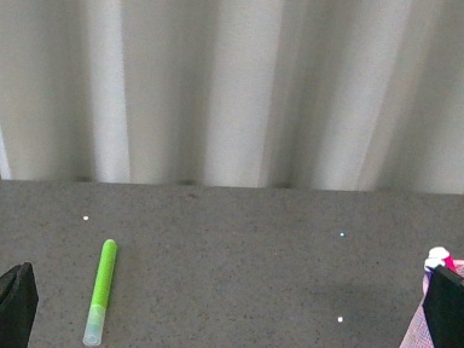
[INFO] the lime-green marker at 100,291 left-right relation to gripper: left
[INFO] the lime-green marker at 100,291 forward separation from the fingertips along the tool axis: 27.9 centimetres
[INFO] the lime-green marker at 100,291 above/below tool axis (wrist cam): 25.9 centimetres down
